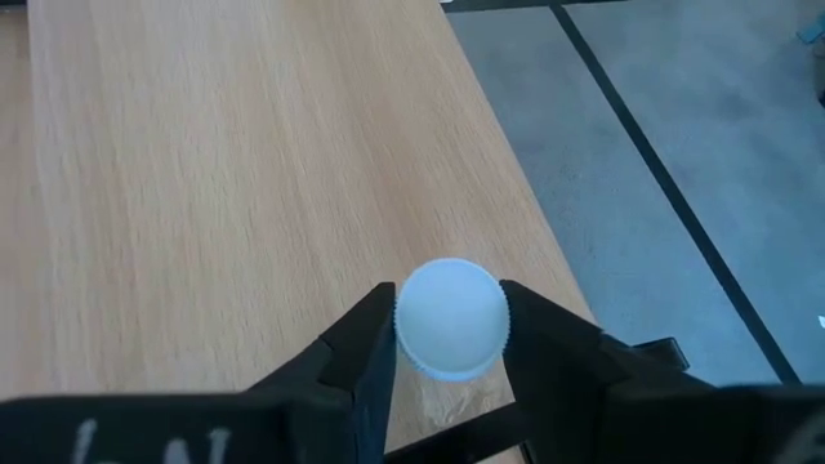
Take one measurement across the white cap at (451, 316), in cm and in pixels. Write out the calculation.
Real size ≈ 2.7 cm
Endpoints: (451, 258), (451, 380)
Apparent size = 380 − 258 = 122 px
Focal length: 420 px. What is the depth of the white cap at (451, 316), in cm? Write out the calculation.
Distance from the camera = focal length × real size / apparent size = 420 × 2.7 / 122 = 9.3 cm
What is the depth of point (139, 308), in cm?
14.5
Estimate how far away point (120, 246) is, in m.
0.15
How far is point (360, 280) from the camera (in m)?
0.17
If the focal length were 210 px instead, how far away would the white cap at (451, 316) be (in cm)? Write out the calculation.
Distance from the camera = focal length × real size / apparent size = 210 × 2.7 / 122 = 4.6 cm
